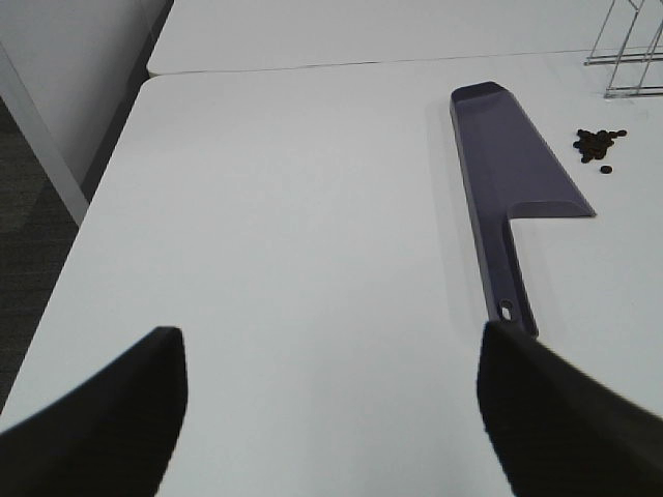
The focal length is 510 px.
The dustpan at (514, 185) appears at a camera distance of 50.5 cm.
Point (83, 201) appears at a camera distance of 61.4 cm.
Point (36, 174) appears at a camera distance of 169.9 cm.
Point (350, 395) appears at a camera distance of 37.3 cm.
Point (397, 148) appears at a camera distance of 55.6 cm.
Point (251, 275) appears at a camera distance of 45.2 cm.
